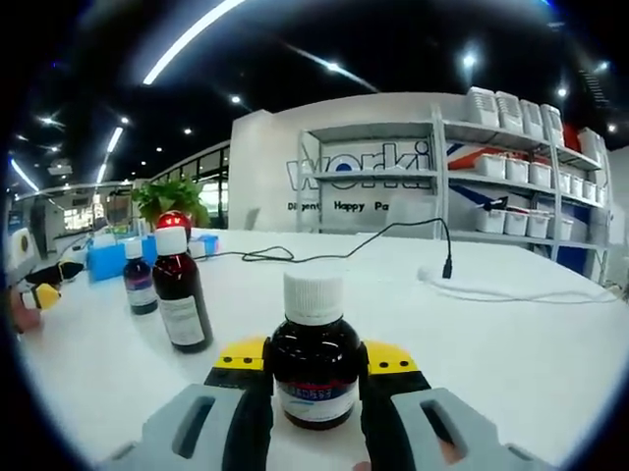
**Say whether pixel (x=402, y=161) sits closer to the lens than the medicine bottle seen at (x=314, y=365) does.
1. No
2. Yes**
1.

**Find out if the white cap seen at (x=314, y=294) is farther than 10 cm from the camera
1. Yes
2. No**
2.

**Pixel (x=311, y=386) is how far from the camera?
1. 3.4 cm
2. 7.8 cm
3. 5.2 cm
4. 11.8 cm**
2.

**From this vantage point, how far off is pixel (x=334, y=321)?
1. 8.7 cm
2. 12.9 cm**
1.

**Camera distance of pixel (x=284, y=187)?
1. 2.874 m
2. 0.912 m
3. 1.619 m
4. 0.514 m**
1.

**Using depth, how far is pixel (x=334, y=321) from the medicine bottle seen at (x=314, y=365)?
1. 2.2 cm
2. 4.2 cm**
1.

